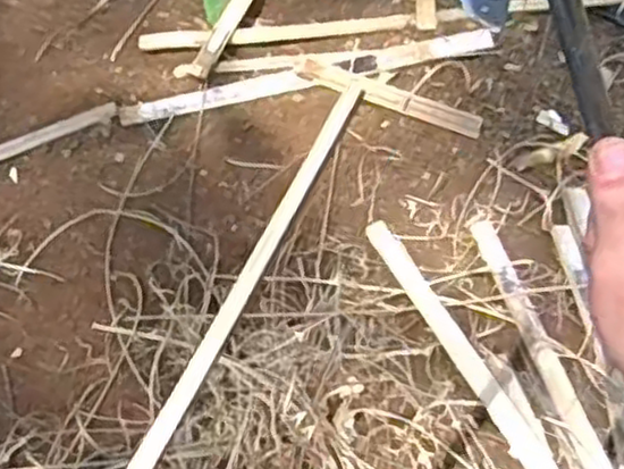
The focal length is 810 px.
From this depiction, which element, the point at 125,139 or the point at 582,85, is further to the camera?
the point at 125,139

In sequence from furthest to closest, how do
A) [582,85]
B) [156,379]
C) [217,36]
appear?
1. [217,36]
2. [156,379]
3. [582,85]

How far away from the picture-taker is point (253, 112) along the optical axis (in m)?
1.049

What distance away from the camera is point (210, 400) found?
86.8cm

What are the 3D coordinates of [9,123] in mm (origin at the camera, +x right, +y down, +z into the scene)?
(-400, -147, 1075)

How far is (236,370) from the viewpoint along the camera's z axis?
0.878m

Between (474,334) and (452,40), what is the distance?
392mm

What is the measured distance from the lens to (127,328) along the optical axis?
36.35 inches

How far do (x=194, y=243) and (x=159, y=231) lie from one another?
0.048 metres

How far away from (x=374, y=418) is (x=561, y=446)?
0.201m

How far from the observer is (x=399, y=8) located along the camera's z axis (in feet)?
3.641

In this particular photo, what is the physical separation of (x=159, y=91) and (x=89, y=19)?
177mm

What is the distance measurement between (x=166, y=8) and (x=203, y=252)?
0.383 m

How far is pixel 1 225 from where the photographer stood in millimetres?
988

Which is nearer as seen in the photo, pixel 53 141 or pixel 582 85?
pixel 582 85

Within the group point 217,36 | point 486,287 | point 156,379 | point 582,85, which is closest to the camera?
point 582,85

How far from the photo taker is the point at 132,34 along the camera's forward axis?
112.5 centimetres

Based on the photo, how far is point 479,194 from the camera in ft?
3.321

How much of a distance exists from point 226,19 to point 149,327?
0.431m

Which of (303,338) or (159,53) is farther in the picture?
(159,53)

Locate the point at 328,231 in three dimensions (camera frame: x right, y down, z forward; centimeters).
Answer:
(2.0, -0.4, 97.2)

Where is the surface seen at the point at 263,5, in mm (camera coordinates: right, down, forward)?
(-68, -320, 1147)

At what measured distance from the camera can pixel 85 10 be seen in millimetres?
1156
